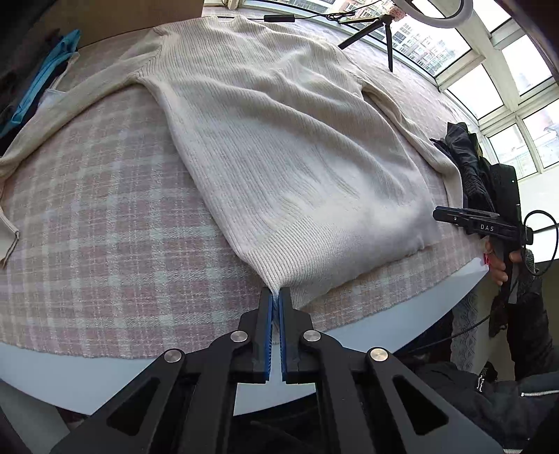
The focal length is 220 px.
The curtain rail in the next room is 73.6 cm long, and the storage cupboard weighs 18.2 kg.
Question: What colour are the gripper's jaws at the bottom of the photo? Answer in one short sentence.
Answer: The gripper's jaws are black.

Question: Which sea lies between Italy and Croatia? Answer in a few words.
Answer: The Adriatic Sea

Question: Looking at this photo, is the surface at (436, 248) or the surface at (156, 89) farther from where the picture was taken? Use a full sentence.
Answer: When the surface at (436, 248) and the surface at (156, 89) are compared by camera distance, the farther is the surface at (436, 248).

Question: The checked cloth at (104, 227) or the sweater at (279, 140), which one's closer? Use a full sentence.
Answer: In the depth comparison of the sweater at (279, 140) and the checked cloth at (104, 227), the closer one is the checked cloth.

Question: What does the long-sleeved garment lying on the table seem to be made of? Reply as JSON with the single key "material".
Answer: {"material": "knitted fabric"}

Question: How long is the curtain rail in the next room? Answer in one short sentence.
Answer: The curtain rail is 73.6 cm long.

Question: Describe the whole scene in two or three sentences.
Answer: A pale long-sleeved top is spread out on a checked cloth that covers a table. A black gripper reaches in from the bottom of the view, and a hand holds another black device at the right. Large windows at the upper right look out onto buildings.

